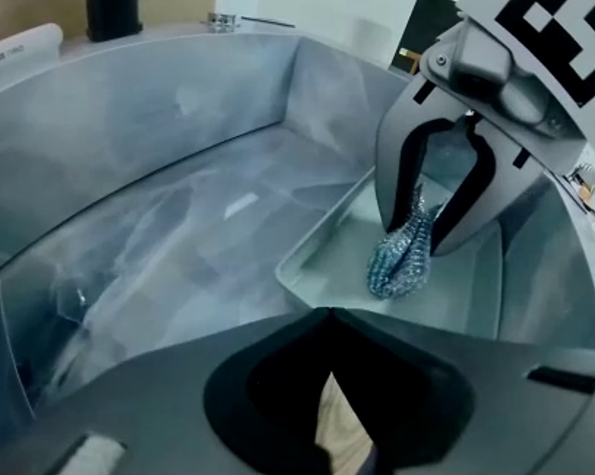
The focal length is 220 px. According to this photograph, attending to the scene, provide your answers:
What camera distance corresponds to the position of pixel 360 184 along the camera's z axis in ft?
0.669

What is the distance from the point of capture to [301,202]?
0.229 m

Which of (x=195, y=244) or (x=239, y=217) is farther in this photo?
(x=239, y=217)

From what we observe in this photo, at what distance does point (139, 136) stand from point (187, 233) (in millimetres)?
103

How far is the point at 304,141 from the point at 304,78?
0.089 m

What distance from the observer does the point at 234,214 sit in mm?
209

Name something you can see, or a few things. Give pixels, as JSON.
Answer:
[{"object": "pan handle", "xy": [334, 431]}]

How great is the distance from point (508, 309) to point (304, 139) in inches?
12.21

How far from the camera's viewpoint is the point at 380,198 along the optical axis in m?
0.147

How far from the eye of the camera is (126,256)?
168 mm

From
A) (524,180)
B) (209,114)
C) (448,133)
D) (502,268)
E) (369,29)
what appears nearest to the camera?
(524,180)

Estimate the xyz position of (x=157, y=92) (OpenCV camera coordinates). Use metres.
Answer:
(-0.130, -0.122, 0.156)

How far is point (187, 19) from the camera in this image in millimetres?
194

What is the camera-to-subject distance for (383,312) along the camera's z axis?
167 millimetres

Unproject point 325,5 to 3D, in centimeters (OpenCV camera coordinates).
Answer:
(7.4, -82.6, 52.6)

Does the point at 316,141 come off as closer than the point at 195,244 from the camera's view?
No

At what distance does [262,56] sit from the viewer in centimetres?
20.1

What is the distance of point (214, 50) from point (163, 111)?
7.7cm
